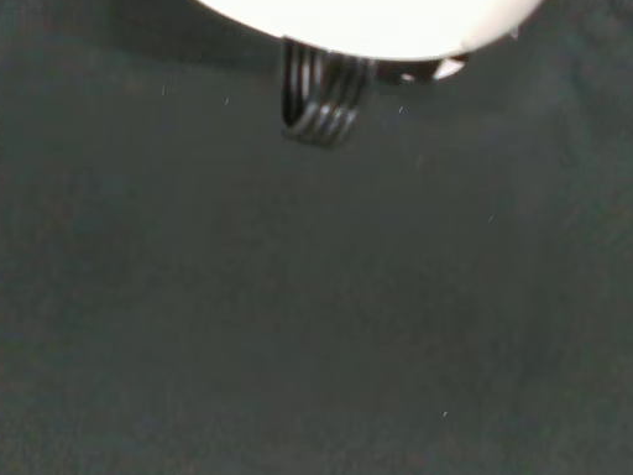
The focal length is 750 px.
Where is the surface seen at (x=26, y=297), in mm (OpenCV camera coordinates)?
(-108, 22, 285)

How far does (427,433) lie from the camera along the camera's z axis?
26.6 centimetres

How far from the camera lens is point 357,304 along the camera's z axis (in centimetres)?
27.8

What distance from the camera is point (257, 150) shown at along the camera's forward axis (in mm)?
293

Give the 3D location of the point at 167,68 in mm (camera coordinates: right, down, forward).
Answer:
(-59, -67, 302)

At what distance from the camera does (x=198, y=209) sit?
289mm

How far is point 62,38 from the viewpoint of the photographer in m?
0.308

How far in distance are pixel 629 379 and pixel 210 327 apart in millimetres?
151

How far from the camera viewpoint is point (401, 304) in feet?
0.909

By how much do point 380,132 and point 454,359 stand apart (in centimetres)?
9.0

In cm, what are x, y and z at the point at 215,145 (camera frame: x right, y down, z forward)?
(-3.9, -3.6, 29.4)

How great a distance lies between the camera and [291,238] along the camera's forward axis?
0.285 m

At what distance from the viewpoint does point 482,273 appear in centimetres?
27.8

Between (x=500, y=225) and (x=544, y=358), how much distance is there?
50 mm

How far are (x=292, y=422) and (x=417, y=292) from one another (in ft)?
0.213

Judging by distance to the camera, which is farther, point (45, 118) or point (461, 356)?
point (45, 118)

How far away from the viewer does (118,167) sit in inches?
11.60

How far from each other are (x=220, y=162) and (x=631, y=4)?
17.2 centimetres

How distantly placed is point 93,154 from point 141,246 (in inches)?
1.68
